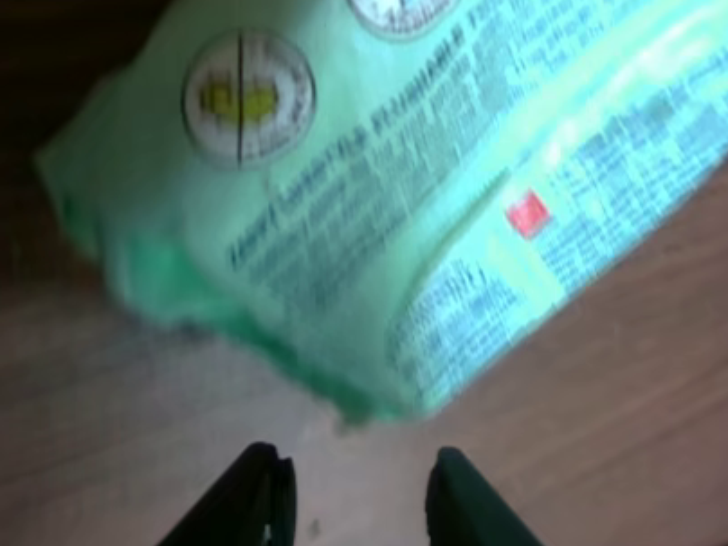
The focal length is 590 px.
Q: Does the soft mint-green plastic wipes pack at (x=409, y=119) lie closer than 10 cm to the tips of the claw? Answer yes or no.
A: Yes
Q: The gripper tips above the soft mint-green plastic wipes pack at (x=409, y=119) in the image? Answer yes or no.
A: No
